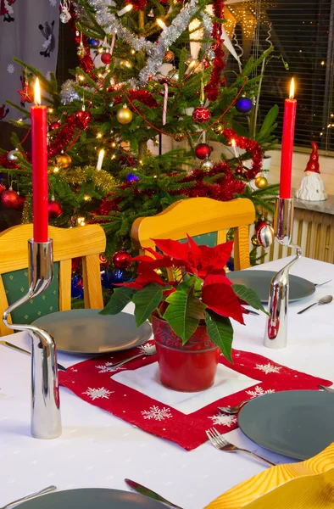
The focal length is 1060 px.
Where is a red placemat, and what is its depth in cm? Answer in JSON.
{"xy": [166, 416], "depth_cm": 188.7}
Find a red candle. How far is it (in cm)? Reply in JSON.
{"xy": [39, 168], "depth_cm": 170.1}
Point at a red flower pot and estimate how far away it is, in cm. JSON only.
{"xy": [185, 358], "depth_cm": 193.3}
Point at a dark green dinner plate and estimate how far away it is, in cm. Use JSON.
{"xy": [92, 500], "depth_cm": 161.3}
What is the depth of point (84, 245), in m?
2.592
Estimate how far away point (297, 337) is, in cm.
229.7
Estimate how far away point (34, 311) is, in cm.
256.5
